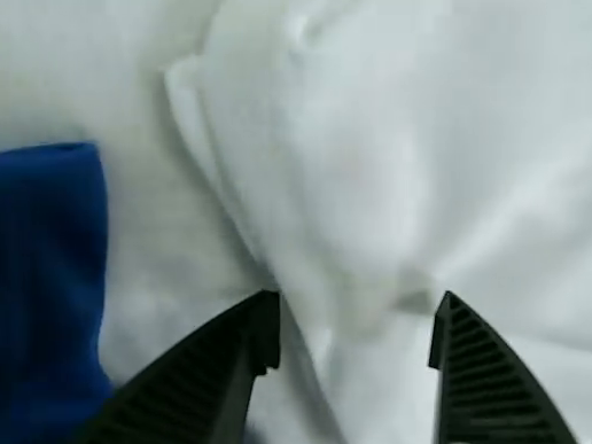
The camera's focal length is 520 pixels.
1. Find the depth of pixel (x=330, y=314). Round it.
Approx. 13 cm
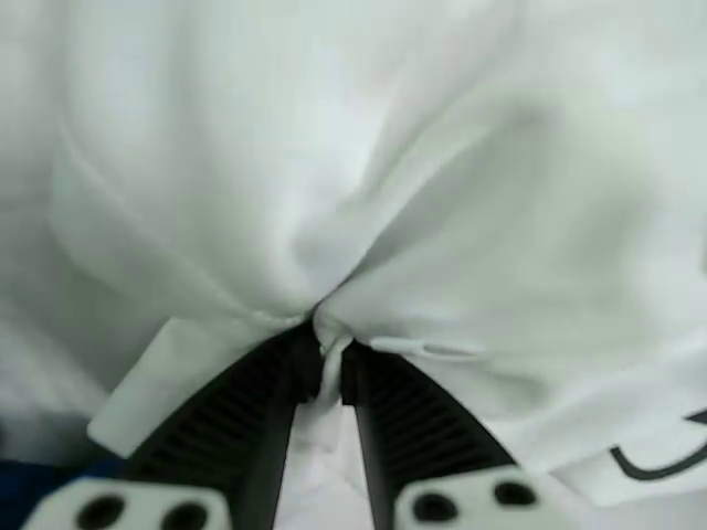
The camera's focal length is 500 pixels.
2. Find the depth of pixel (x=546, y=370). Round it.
Approx. 18 cm
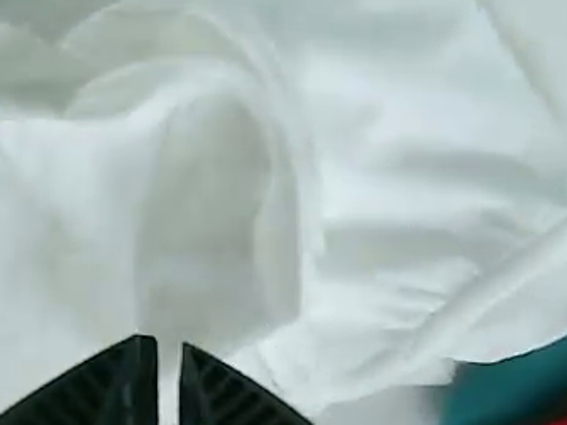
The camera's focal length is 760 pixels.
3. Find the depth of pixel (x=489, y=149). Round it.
Approx. 22 cm
